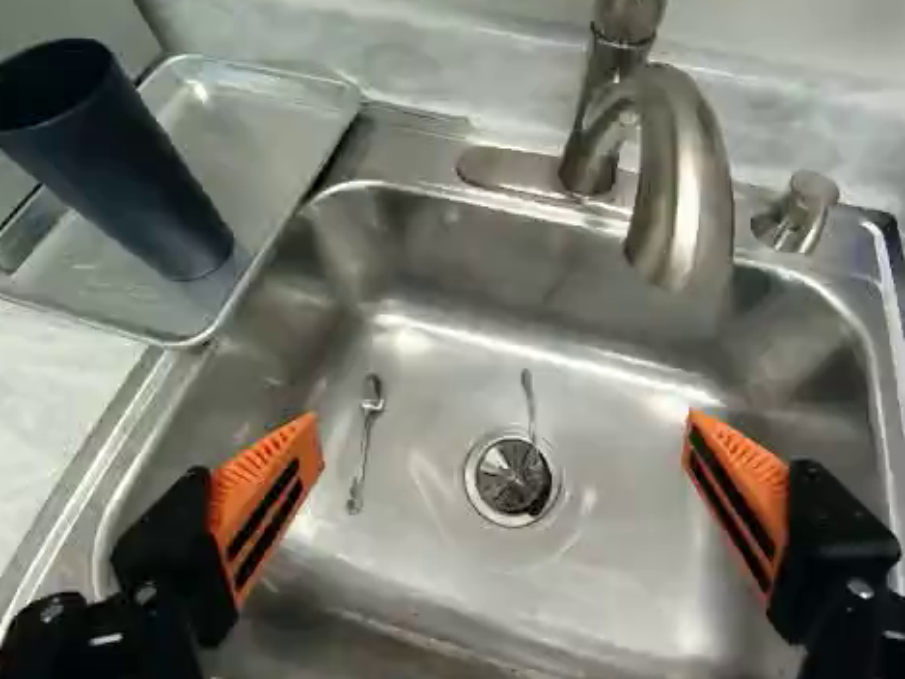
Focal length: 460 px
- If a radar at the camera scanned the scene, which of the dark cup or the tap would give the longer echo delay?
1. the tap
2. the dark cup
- 2. the dark cup
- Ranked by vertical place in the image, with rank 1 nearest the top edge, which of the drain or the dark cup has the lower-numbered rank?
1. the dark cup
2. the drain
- 1. the dark cup
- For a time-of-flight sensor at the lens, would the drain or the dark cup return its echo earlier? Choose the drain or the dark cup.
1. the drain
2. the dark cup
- 2. the dark cup
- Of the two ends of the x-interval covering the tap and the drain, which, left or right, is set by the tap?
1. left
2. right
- 2. right
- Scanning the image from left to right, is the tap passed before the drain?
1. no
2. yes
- 1. no
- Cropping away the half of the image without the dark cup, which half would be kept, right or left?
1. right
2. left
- 2. left
